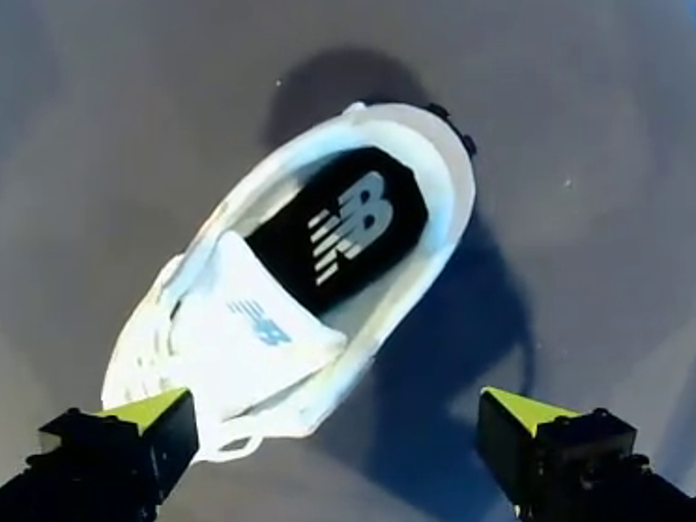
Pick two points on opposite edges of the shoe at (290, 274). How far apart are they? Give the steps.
Real size ~ 8.8 cm
Endpoints: (215, 208), (377, 350)
Size in pixels = sqrt((377 - 215)**2 + (350 - 208)**2) = 215 px
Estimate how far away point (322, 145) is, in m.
0.152
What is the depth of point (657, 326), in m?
0.240
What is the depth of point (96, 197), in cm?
24.8
